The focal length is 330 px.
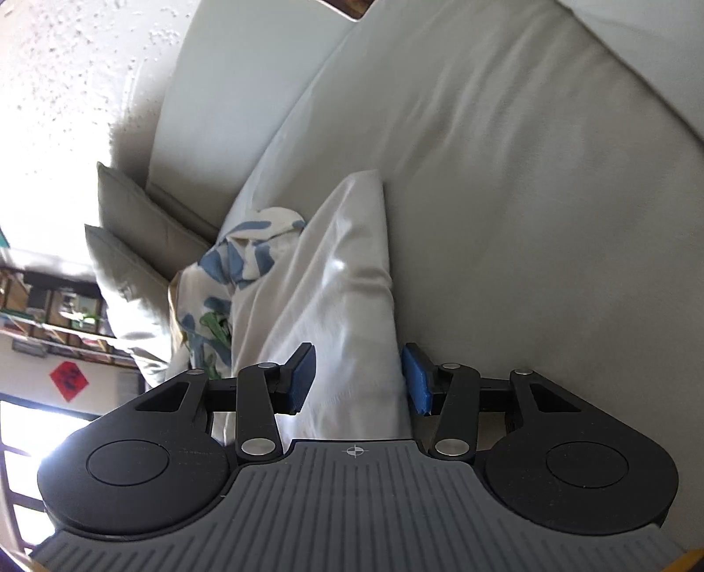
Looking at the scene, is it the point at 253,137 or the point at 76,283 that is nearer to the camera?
the point at 253,137

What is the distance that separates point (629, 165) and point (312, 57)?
48.4 centimetres

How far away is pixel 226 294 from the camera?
1.077 feet

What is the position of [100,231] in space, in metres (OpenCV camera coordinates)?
(-0.799, -0.157, 0.773)

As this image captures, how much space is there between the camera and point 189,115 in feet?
1.828

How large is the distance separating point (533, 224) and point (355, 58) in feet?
1.007

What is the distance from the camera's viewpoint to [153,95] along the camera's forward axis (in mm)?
586

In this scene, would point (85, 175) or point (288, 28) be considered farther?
point (85, 175)

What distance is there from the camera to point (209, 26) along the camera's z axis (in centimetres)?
38.8

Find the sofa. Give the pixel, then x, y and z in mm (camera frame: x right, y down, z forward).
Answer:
[528, 220], at (63, -23, 110)

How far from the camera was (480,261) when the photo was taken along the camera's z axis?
0.126 meters

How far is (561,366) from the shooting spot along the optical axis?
8.8 centimetres

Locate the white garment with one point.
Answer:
(335, 273)

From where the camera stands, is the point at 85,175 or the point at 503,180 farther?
the point at 85,175

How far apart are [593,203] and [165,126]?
795 mm

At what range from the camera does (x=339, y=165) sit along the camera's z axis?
27.2 cm

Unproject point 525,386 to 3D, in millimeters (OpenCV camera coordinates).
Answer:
(45, 28, 78)

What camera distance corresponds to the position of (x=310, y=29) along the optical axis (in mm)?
375

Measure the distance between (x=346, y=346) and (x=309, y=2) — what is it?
0.476m
